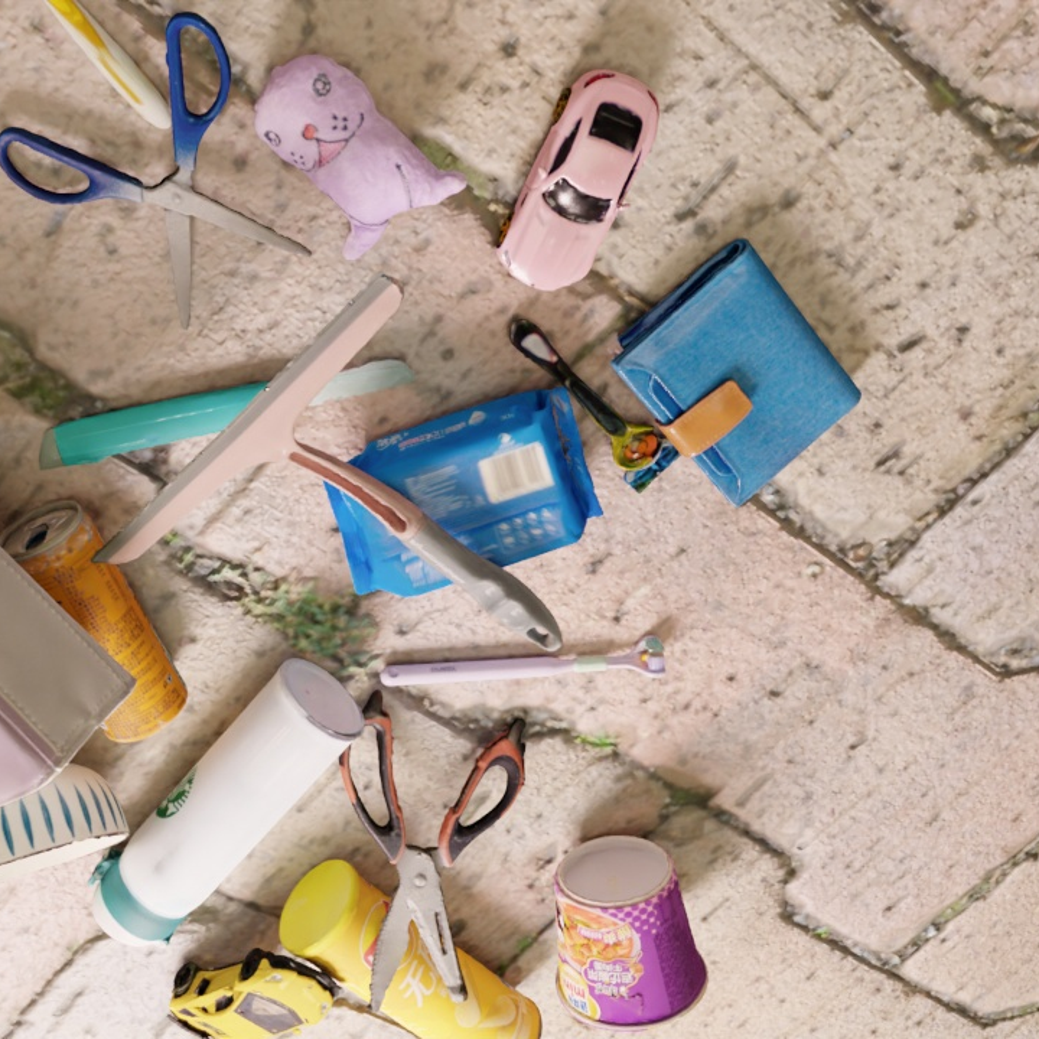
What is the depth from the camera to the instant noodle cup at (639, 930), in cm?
93.9
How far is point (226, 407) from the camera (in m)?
0.75
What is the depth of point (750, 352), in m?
0.76
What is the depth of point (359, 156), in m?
0.67
